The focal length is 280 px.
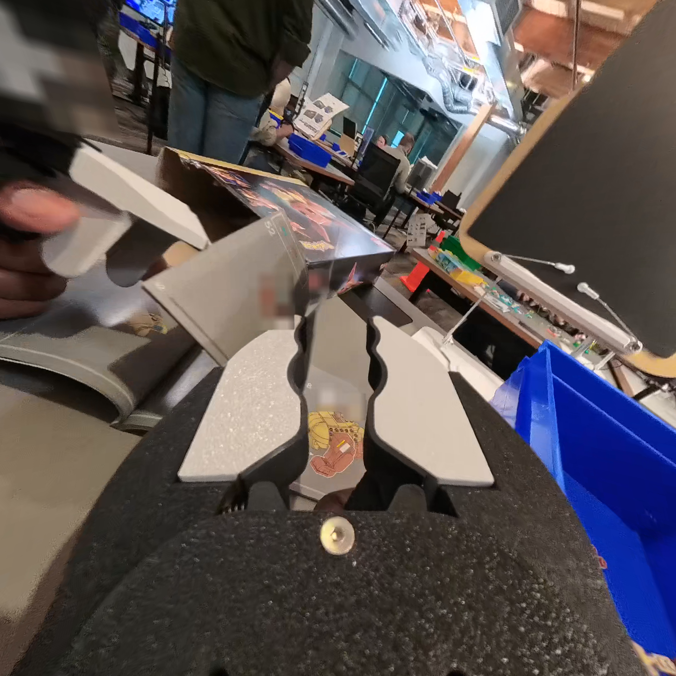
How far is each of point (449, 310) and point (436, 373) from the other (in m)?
3.262

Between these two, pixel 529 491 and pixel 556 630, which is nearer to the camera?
pixel 556 630

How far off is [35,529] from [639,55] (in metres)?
0.691

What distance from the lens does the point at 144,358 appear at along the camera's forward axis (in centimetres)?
18.5

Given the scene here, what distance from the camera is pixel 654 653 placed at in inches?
7.73

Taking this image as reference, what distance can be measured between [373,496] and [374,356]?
5.48 inches

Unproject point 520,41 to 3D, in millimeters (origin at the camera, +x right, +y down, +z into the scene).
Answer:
(2543, -4120, 3944)

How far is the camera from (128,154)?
1.560ft

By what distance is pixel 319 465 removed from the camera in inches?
8.46

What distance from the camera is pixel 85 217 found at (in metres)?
0.127

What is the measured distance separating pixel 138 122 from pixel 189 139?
279.3cm

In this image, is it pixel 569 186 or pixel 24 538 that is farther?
pixel 569 186

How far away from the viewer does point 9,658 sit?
10.4 centimetres

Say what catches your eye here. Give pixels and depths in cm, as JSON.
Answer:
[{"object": "dark printed box", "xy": [311, 219], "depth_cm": 42.3}, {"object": "booklet", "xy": [73, 358], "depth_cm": 15.7}]

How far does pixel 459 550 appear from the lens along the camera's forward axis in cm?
4.8

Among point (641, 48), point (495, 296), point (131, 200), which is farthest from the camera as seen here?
point (495, 296)

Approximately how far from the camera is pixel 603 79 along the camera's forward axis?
34.8cm

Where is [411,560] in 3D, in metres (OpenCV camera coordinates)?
(0.012, 0.037, 0.047)
